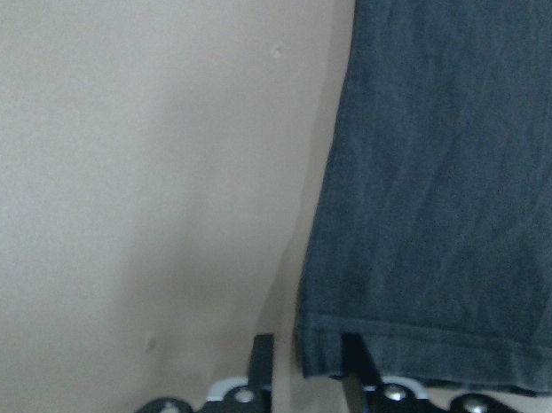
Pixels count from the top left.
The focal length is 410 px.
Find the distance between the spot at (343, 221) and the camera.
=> It's roughly 150 mm from the lens.
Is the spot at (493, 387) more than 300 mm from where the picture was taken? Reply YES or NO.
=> NO.
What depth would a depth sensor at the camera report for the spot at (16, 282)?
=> It's 106 mm away.
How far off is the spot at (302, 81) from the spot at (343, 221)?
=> My estimate is 52 mm.
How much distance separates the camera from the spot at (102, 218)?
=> Maybe 114 mm.
